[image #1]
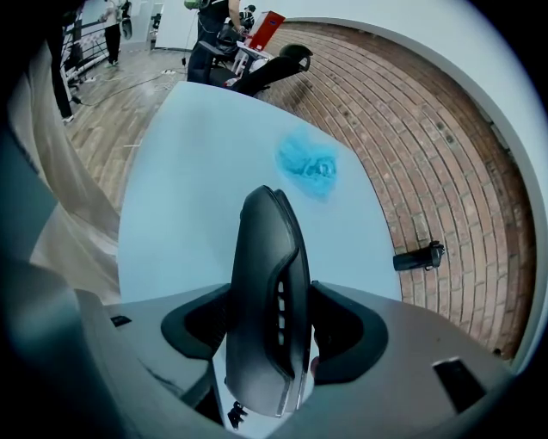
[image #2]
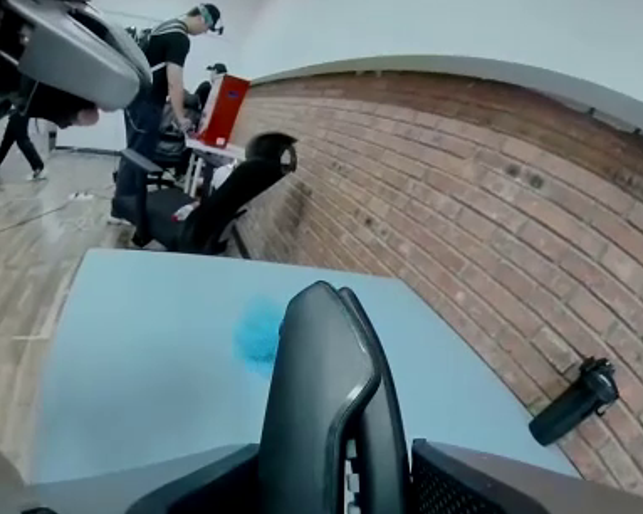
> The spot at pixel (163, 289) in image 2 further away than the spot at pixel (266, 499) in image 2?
Yes.
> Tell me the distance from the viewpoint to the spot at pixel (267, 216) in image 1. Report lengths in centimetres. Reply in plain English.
The camera is 10.0 centimeters from the spot at pixel (267, 216) in image 1.
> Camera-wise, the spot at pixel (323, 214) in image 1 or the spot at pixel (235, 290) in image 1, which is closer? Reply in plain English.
The spot at pixel (235, 290) in image 1 is closest.
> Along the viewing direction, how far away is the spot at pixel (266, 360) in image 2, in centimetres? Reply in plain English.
28.3 centimeters from the camera.
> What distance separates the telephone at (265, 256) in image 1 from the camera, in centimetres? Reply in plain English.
I'd estimate 9.6 centimeters.
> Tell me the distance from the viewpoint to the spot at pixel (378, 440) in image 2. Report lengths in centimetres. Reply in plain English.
That's 7.9 centimeters.
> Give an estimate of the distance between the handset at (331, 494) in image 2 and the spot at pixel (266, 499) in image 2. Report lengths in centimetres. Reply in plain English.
Straight line: 2.8 centimeters.
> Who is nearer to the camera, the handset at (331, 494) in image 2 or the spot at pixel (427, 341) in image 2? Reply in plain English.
The handset at (331, 494) in image 2, by the look of it.
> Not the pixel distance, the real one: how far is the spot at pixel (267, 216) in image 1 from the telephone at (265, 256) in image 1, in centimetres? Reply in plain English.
Just about 3.1 centimeters.
